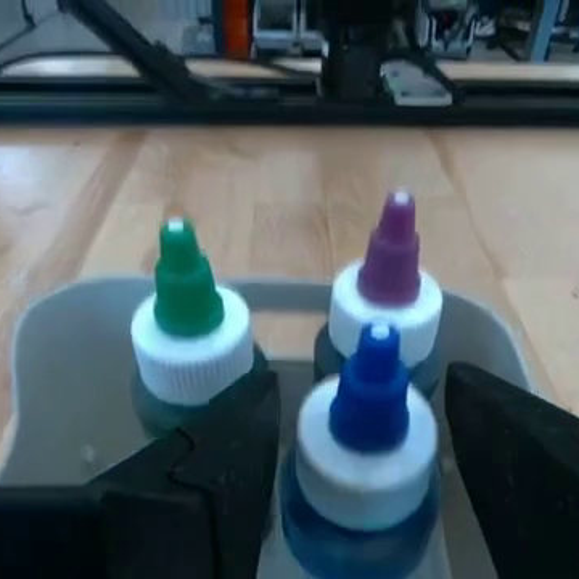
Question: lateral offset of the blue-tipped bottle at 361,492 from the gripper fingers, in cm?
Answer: 0.3 cm to the left.

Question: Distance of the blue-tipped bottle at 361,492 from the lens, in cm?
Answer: 8.8 cm.

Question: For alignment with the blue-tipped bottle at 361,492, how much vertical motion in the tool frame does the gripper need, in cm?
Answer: 0.7 cm down.

